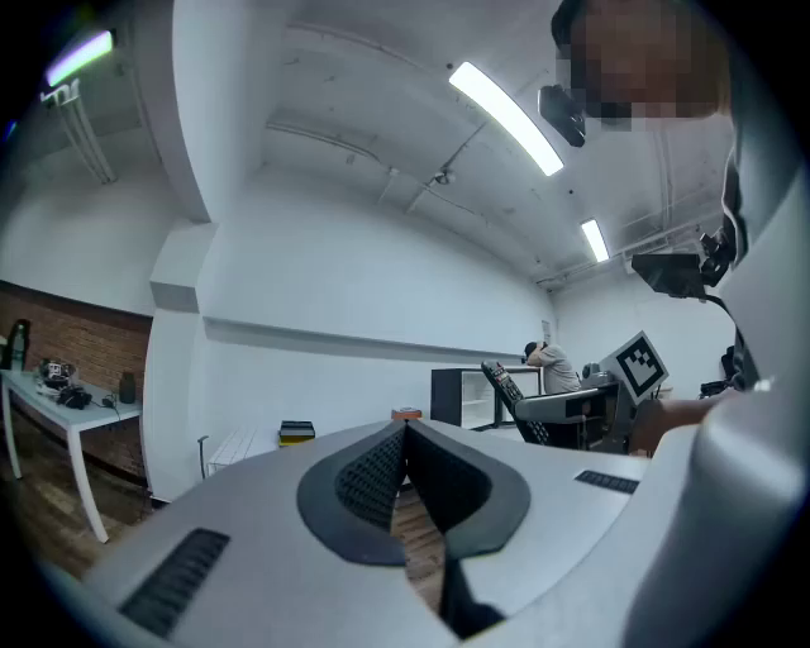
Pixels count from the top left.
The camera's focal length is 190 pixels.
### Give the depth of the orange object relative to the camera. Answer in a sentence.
That's 1609 millimetres.

